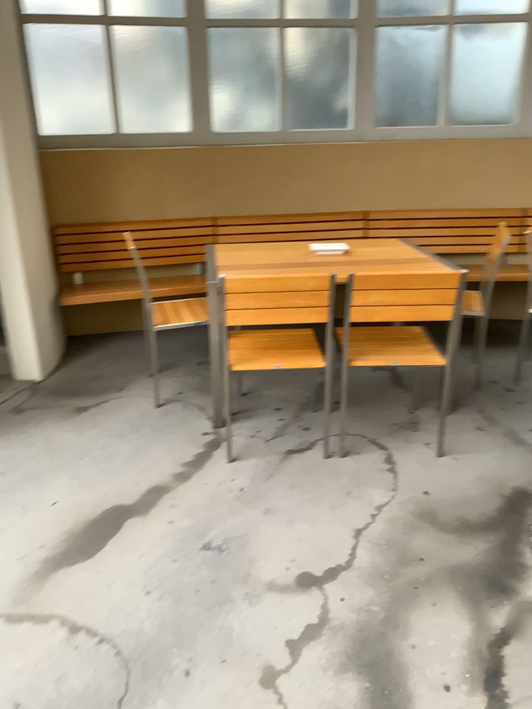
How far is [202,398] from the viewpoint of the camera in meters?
3.20

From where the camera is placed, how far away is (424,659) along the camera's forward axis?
5.30 feet

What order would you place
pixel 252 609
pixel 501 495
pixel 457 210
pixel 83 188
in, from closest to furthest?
1. pixel 252 609
2. pixel 501 495
3. pixel 83 188
4. pixel 457 210

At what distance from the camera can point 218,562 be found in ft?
6.50

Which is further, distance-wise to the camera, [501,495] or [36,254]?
[36,254]

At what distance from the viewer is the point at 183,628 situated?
172cm

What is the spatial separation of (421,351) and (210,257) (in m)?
1.03

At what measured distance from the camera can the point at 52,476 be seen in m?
2.50

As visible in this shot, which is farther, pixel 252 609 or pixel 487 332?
pixel 487 332

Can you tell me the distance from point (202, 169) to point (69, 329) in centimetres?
144

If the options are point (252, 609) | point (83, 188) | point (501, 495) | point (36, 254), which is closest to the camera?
point (252, 609)

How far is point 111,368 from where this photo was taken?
363cm

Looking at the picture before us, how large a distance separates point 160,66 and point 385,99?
157 cm

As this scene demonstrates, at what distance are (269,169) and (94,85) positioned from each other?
1261 millimetres

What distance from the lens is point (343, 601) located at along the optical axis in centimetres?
181

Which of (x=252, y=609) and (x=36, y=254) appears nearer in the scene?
(x=252, y=609)

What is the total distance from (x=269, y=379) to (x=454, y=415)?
1.00 m

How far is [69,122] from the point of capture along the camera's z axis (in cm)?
387

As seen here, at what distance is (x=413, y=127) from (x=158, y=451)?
2968 mm

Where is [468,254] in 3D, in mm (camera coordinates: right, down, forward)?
(1316, -595, 3805)

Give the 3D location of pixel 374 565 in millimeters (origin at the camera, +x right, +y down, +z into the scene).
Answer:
(365, 729, 1964)

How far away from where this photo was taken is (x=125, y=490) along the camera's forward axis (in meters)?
2.39

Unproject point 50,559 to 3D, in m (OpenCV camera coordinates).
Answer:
(-0.73, 0.73, 2.00)
